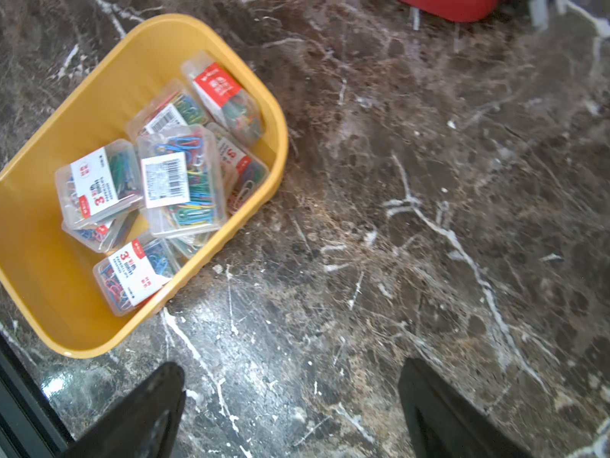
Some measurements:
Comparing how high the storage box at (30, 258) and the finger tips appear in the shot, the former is higher.
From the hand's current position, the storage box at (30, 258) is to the left.
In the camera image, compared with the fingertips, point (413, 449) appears lower.
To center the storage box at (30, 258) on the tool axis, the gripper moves 8.9 in to the left and 1.3 in down.
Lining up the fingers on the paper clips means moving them 3.1 in to the left and 1.5 in up.
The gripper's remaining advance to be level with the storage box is 4.7 in.
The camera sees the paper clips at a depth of 6.9 in.
